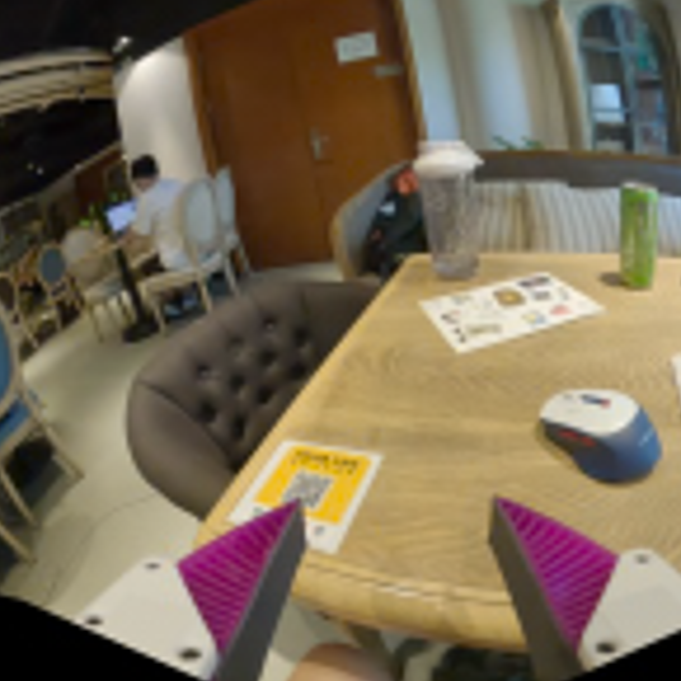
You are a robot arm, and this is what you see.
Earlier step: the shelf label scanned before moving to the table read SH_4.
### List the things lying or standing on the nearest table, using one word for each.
mouse, can, cup, sheet, card

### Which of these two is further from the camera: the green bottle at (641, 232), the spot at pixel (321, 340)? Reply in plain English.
Ranking the green bottle at (641, 232) and the spot at pixel (321, 340) by depth, the farther comes out as the spot at pixel (321, 340).

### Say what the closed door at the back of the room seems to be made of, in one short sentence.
It seems to be made of brown wood.

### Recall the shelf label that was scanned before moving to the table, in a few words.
The label was SH_4.

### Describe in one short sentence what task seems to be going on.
A two-fingered gripper is held open at the edge of a table, perhaps about to pick up something on it.

